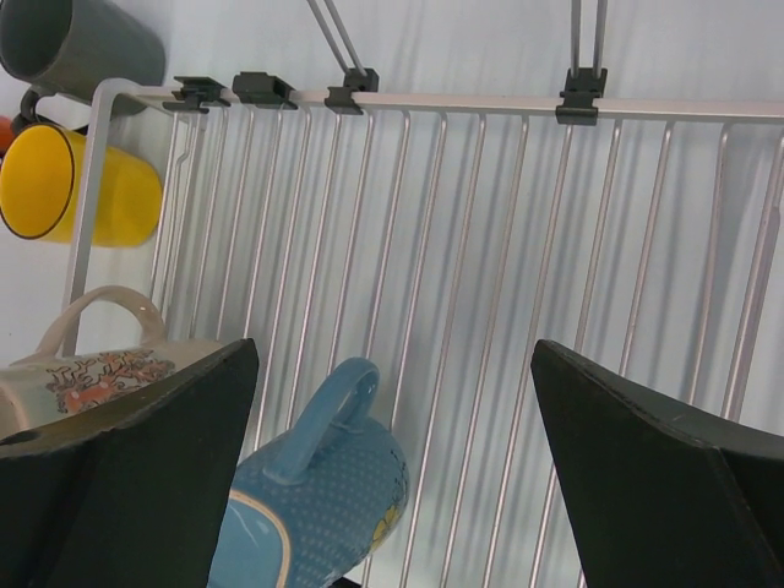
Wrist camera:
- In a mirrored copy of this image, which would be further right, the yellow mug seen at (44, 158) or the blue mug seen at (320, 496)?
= the yellow mug
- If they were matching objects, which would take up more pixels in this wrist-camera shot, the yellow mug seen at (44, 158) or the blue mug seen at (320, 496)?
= the blue mug
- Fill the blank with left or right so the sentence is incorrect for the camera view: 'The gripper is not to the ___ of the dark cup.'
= right
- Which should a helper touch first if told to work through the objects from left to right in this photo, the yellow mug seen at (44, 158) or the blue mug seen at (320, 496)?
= the yellow mug
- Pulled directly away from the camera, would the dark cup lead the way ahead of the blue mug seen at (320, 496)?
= yes
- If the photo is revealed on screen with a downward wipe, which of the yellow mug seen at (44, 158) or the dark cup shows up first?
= the dark cup
